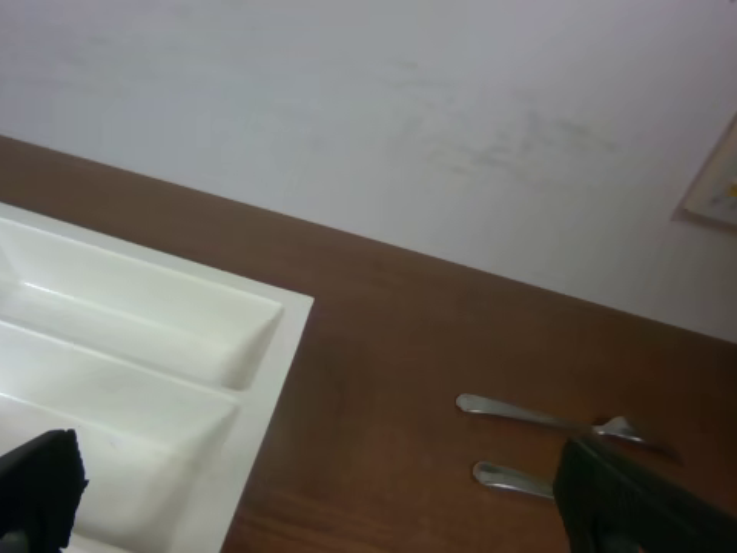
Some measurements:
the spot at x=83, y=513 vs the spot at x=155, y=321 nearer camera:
spot at x=83, y=513
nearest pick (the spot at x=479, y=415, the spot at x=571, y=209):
spot at x=479, y=415
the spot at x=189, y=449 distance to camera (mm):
276
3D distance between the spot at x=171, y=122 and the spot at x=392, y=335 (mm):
373
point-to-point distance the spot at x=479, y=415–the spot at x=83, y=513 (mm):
279
